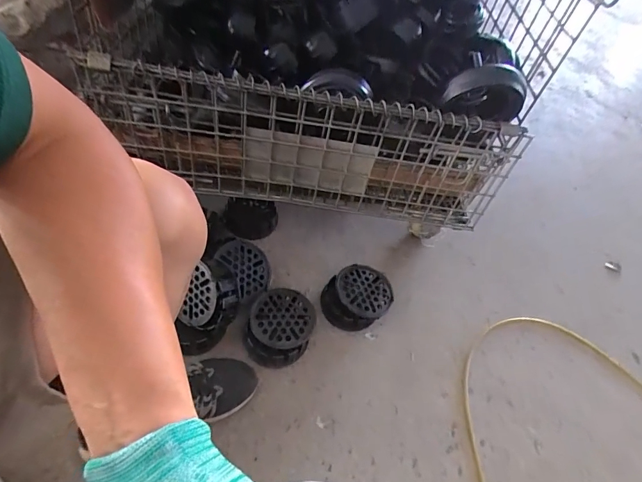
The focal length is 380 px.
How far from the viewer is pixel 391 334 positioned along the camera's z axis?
84.2 centimetres

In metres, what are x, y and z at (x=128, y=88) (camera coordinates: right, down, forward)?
(-0.318, -0.251, 0.629)

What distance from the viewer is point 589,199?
1147 mm

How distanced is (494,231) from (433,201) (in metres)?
0.324

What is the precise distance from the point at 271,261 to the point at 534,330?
24.88 inches

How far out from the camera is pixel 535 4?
0.691 meters

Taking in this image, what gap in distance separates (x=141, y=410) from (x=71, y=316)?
74 mm

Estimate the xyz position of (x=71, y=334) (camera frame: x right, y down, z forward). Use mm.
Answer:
(-156, 58, 238)

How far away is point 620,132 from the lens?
4.300ft

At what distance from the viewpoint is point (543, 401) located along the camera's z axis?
0.773 metres

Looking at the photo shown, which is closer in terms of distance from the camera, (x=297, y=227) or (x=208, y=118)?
(x=208, y=118)

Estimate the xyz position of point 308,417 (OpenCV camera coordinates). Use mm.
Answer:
(-23, 331, 715)

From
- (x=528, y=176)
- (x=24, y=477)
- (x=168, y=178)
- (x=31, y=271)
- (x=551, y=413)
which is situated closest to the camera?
(x=31, y=271)

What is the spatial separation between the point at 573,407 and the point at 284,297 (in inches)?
24.86

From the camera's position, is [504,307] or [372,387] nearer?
[372,387]

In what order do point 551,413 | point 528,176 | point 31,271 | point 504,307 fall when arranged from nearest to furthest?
point 31,271 < point 551,413 < point 504,307 < point 528,176

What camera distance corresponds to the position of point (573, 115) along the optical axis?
1.387m

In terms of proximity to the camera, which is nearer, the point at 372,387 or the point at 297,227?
the point at 372,387

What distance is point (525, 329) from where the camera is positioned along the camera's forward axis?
883mm

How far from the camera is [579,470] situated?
702mm

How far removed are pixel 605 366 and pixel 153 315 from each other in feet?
3.296

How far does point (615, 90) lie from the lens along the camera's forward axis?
5.116 ft

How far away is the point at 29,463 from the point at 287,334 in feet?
1.483
